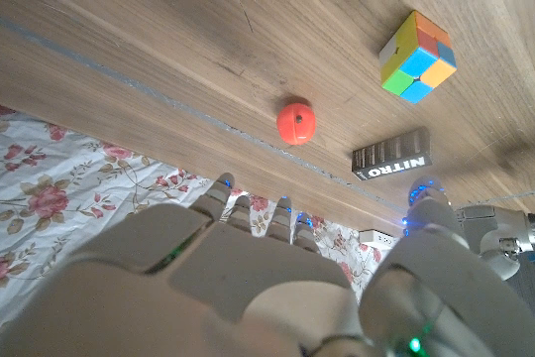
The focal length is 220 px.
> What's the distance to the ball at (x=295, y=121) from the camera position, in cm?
31.4 cm
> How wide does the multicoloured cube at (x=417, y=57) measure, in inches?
2.6 in
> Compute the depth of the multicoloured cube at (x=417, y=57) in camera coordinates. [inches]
8.0 in
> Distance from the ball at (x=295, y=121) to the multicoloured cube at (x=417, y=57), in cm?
16.0 cm
